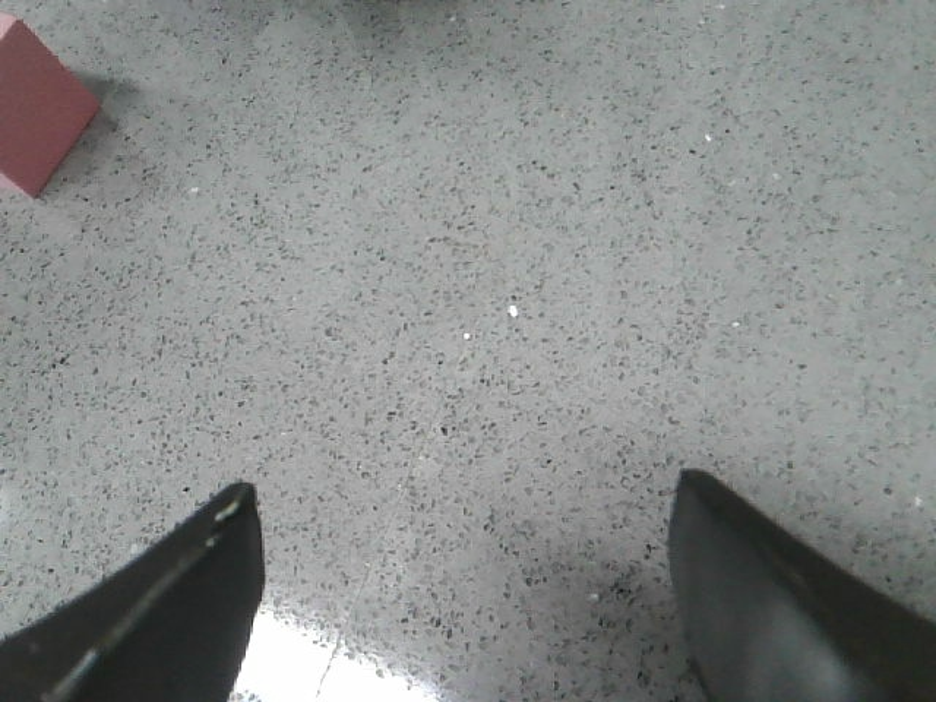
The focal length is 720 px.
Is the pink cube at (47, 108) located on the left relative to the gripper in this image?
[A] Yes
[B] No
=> A
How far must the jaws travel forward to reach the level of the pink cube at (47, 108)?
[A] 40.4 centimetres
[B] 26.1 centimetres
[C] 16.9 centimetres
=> B
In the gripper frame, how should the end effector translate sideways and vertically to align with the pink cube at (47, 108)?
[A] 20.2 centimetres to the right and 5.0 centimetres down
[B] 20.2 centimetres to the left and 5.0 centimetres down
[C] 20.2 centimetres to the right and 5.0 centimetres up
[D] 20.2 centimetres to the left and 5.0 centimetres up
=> D
